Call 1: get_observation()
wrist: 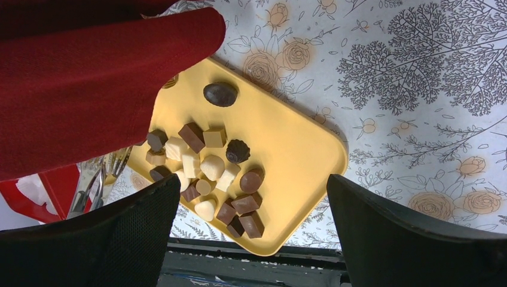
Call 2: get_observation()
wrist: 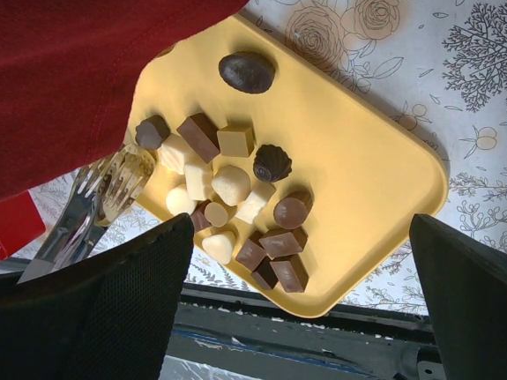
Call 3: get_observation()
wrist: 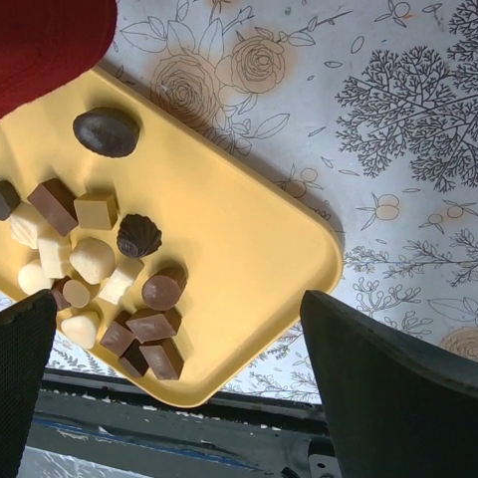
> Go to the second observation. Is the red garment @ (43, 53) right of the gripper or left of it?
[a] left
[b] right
a
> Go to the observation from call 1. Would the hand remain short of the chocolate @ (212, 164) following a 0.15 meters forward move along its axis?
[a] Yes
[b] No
b
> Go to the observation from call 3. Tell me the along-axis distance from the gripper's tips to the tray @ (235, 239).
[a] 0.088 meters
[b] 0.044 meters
a
